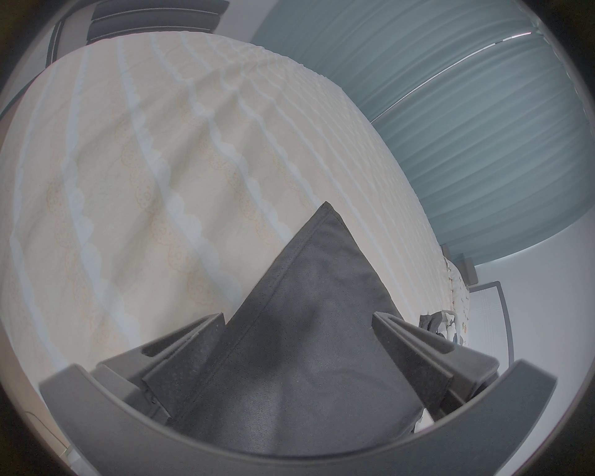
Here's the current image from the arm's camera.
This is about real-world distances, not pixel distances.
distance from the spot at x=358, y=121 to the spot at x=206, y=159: 0.756 m.
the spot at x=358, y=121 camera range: 0.610 m.
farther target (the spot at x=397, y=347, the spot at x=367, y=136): The spot at x=367, y=136.
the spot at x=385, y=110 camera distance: 0.962 m.
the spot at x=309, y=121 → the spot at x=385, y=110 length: 1.217 m.
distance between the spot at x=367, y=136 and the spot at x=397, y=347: 0.748 m.
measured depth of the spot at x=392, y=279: 0.285 m.
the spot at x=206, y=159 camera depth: 0.135 m.
